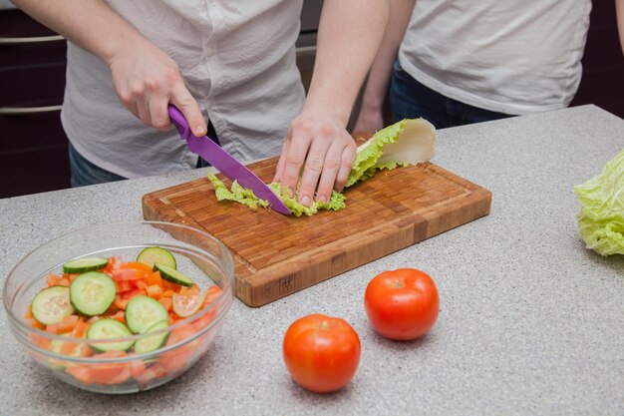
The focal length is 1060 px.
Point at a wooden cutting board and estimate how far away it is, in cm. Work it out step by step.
Position in the image: (325, 232)
Edges: (146, 217), (489, 206)
Span in the image = sqrt((489 - 146)**2 + (217 - 206)**2) = 343 px
Real span ~ 39.5 cm
Distance = focal length * real span / span in the image = 1060 * 39.5 / 343 = 122.1 cm
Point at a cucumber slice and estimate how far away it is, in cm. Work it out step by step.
Position in the image: (92, 293)
Edges: (72, 302), (114, 282)
Span in the image = sqrt((114 - 72)**2 + (302 - 282)**2) = 47 px
Real span ~ 4.3 cm
Distance = focal length * real span / span in the image = 1060 * 4.3 / 47 = 97.0 cm
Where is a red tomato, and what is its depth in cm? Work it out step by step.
Position in the image: (321, 352)
Edges: (294, 322), (348, 382)
Span in the image = sqrt((348 - 294)**2 + (382 - 322)**2) = 81 px
Real span ~ 7.3 cm
Distance = focal length * real span / span in the image = 1060 * 7.3 / 81 = 95.5 cm
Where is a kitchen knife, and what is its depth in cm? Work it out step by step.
Position in the image: (225, 162)
Edges: (168, 112), (289, 213)
Span in the image = sqrt((289 - 168)**2 + (213 - 112)**2) = 158 px
Real span ~ 18.6 cm
Distance = focal length * real span / span in the image = 1060 * 18.6 / 158 = 124.8 cm
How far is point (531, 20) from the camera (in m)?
1.59
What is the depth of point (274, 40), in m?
1.44
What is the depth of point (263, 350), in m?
1.04
